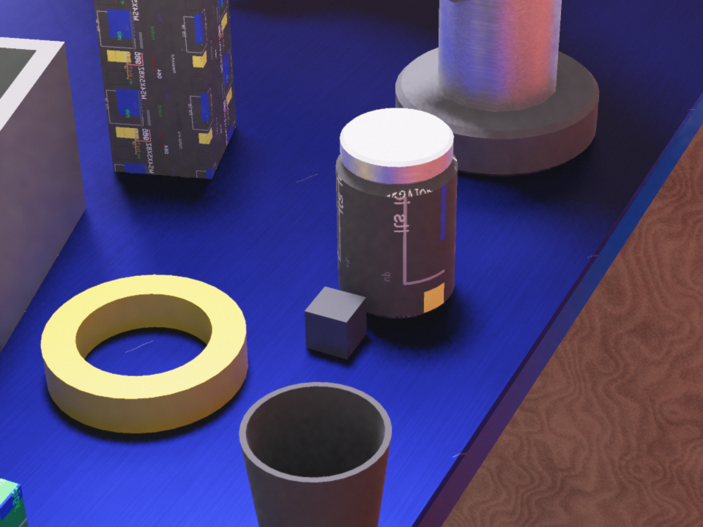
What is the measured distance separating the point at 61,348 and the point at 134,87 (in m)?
0.226

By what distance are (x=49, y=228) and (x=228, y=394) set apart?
0.594 ft

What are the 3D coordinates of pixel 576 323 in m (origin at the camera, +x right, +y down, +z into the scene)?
(0.223, 0.059, 1.578)

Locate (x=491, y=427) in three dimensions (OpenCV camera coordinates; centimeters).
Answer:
(7.7, 8.9, 86.9)

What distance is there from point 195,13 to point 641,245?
2.092 ft

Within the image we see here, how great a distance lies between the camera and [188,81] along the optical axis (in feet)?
3.356

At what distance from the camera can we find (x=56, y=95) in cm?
96.3

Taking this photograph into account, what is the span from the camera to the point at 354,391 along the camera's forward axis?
735mm

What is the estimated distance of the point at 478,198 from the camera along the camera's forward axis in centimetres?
103.9

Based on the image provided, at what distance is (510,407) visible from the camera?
89.3cm

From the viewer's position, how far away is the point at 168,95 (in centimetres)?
103.1

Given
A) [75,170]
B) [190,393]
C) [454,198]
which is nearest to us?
[190,393]

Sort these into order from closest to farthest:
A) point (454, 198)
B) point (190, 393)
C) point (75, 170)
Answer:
1. point (190, 393)
2. point (454, 198)
3. point (75, 170)

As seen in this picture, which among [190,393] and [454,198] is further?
[454,198]

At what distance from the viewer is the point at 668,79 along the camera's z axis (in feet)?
3.839

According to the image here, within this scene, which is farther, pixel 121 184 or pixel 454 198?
pixel 121 184

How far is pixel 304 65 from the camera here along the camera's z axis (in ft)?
3.924

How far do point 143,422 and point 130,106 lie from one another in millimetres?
271

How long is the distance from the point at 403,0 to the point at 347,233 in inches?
16.83

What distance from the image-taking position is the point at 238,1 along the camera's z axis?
4.228ft

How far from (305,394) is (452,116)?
36.6 cm

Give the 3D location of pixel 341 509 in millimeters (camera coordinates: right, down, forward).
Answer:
(-4, 108, 700)

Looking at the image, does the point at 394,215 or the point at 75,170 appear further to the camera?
the point at 75,170
